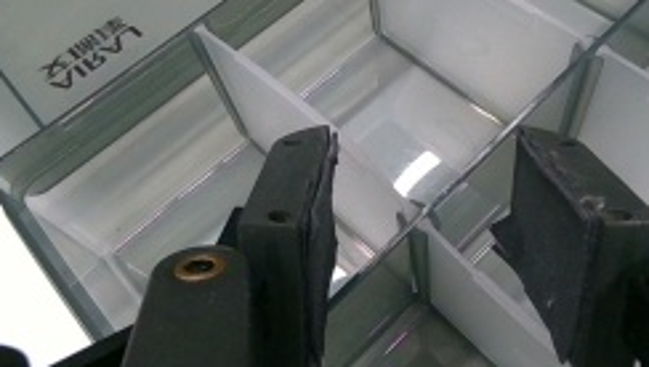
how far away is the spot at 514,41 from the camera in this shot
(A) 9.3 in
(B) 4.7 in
B
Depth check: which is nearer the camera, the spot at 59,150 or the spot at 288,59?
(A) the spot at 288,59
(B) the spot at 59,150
B
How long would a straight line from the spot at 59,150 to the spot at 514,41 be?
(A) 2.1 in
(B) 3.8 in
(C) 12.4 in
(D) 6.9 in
B
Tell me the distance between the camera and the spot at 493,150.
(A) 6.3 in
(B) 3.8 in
B
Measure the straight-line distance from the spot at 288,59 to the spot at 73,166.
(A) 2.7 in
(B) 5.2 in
A
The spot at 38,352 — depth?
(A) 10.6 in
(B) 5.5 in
B
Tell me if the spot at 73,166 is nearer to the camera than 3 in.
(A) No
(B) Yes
A
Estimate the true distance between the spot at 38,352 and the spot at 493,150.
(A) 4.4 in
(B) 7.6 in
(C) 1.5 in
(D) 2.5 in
A
